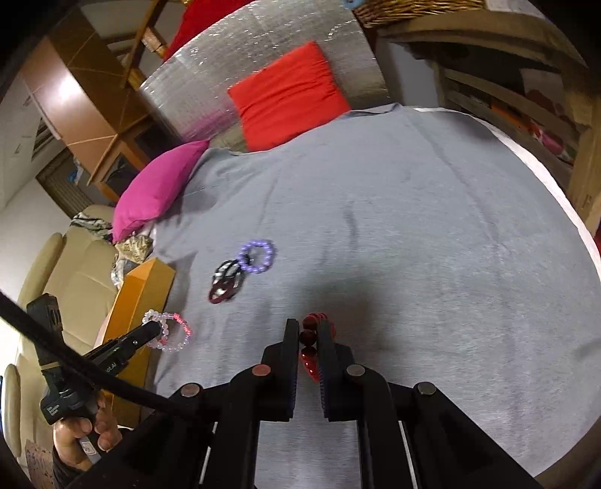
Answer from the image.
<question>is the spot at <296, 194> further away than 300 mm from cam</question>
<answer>Yes.</answer>
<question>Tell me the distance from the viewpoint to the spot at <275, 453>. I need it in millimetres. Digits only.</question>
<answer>173</answer>
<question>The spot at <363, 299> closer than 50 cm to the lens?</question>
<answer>Yes.</answer>
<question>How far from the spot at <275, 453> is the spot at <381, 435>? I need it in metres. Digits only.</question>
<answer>0.195</answer>
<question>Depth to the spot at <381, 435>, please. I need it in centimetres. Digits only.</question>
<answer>4.8</answer>
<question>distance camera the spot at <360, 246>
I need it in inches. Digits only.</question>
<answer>10.8</answer>
